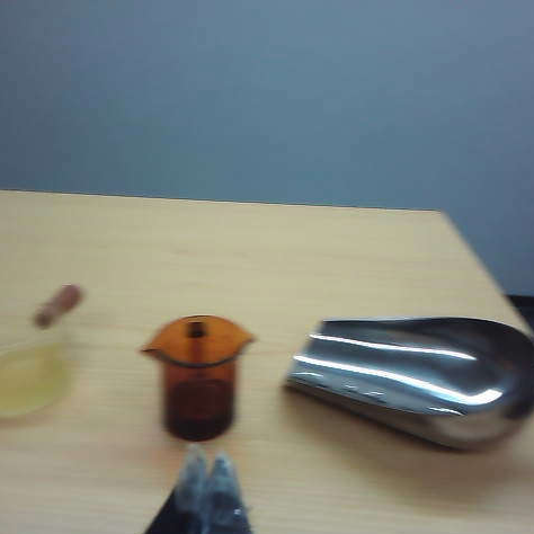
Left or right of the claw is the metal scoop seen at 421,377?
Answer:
Right.
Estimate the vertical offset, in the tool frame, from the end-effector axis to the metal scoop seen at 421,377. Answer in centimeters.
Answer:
Down 17.3 cm.
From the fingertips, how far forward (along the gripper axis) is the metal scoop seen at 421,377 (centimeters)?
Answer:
About 20.9 cm.
